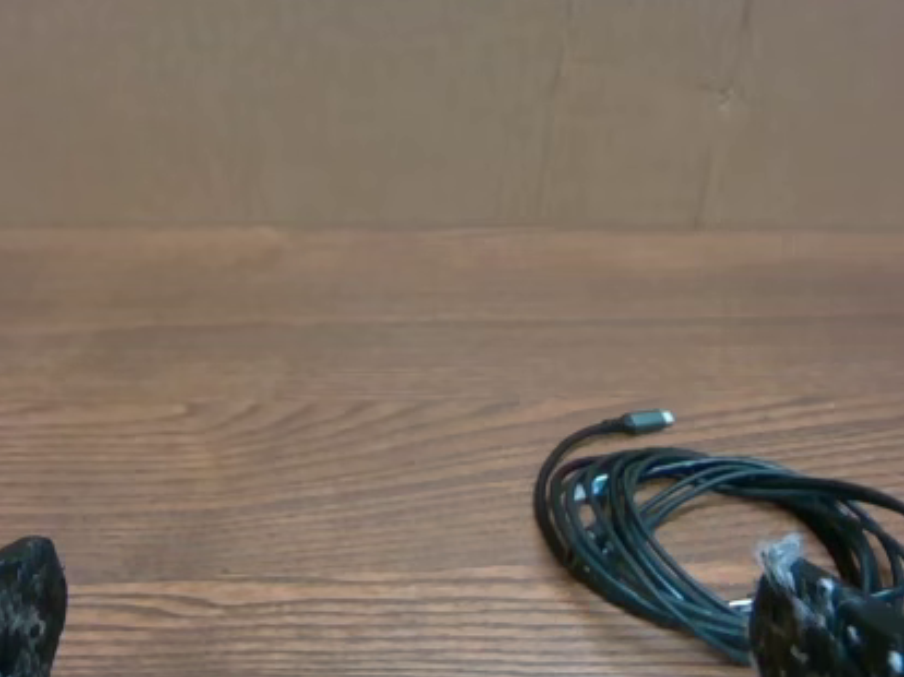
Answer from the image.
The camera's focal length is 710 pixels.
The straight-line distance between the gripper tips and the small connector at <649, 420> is 31.1 centimeters.
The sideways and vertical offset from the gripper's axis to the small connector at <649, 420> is 12.5 centimeters to the right and 13.8 centimeters down.
